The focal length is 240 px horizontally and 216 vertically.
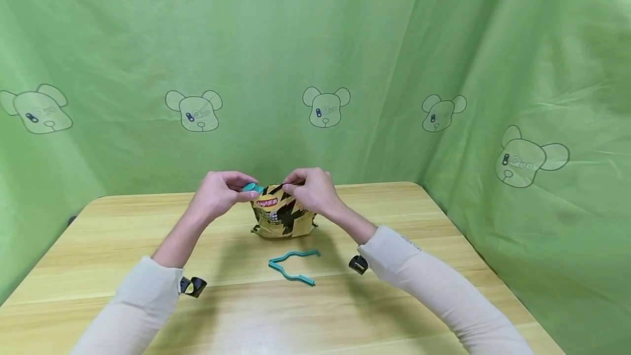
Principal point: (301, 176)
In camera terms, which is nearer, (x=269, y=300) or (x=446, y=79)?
(x=269, y=300)

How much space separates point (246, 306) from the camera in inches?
17.99

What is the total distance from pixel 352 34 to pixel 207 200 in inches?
18.75

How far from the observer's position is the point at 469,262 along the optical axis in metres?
0.56

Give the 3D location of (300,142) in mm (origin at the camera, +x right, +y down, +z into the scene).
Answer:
(-2, -105, 664)

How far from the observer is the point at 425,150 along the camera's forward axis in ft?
2.40

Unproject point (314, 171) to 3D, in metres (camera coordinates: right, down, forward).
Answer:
(0.024, -0.008, 0.417)

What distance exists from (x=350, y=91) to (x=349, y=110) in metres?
0.06

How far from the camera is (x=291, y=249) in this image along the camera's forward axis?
1.859 ft

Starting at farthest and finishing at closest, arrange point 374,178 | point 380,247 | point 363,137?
point 374,178 → point 363,137 → point 380,247

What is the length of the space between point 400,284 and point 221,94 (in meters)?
0.55

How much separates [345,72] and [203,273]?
58.7 cm

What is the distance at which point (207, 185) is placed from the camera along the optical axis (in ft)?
1.27

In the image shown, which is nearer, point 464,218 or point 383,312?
point 383,312

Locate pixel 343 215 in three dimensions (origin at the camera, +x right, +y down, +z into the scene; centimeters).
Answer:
(6.6, 6.7, 36.3)

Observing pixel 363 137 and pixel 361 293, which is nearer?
pixel 361 293

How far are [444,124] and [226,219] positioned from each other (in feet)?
2.23

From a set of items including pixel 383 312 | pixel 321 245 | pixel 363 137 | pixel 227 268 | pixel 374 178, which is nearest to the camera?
pixel 383 312

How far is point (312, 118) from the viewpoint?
2.032 feet

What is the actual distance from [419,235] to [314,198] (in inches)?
15.67

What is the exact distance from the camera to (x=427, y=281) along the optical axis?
0.30 meters

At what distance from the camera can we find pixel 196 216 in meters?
0.35

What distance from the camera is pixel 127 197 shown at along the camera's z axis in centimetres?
65.4
